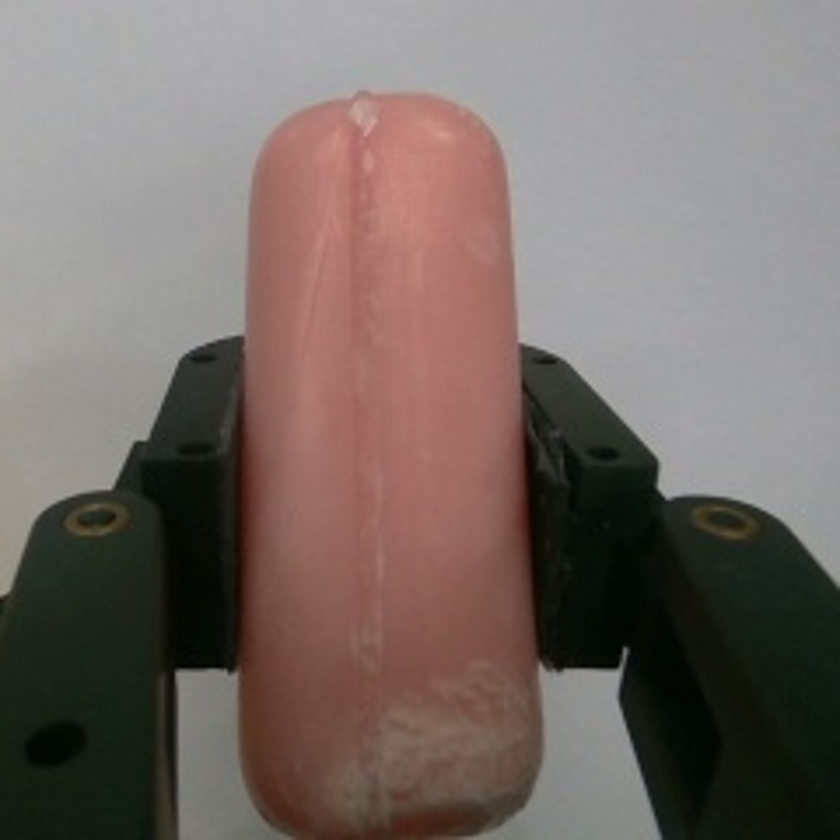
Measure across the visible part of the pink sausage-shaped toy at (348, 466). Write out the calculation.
Physical size ≈ 3.1 cm
Endpoints: (243, 471), (522, 460)
Size in the image = sqrt((522 - 243)^2 + (471 - 460)^2) = 279 px
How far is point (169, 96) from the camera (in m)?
0.226
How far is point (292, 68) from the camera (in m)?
0.229
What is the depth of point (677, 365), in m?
0.194
